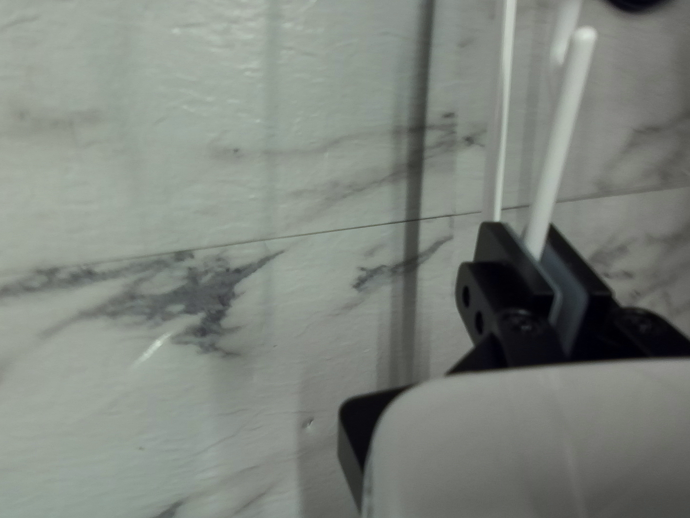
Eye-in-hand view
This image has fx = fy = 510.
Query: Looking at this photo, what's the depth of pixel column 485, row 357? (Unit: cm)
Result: 11.0
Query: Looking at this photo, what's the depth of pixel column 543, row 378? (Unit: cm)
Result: 8.0
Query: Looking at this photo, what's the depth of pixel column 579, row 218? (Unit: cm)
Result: 39.4
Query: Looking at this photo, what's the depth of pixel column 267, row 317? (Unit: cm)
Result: 25.0
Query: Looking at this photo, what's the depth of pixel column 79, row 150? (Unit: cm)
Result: 18.7
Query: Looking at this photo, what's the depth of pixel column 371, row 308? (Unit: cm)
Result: 28.9
